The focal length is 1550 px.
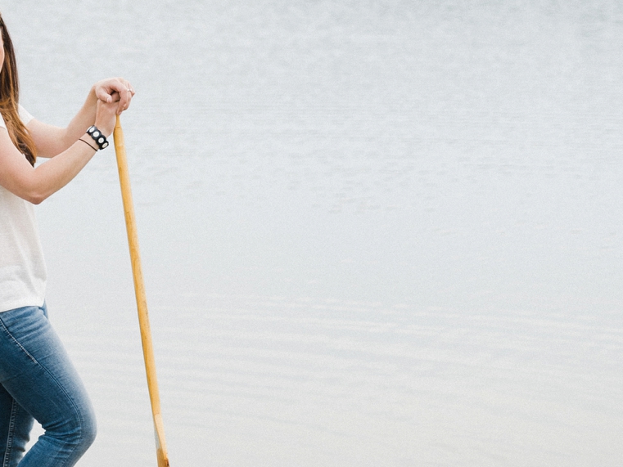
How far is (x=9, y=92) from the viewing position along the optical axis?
446 cm

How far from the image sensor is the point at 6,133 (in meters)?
4.20

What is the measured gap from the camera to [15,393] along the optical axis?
4.39m

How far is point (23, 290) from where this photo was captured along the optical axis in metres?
4.33

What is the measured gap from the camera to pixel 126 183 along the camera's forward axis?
4.53 metres

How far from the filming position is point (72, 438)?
440 cm
